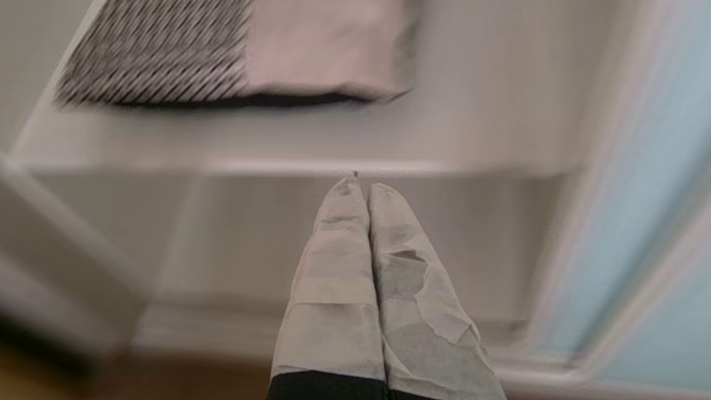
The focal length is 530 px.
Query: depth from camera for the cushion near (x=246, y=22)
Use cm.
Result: That's 57.0 centimeters.
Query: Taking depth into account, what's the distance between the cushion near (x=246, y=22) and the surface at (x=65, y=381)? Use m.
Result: About 0.809 meters.
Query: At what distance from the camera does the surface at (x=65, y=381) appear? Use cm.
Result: Depth: 97.2 centimeters.
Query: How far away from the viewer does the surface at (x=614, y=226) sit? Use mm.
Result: It's 492 millimeters away.
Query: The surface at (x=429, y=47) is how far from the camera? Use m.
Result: Depth: 0.649 meters.
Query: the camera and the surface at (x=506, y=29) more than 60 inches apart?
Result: No
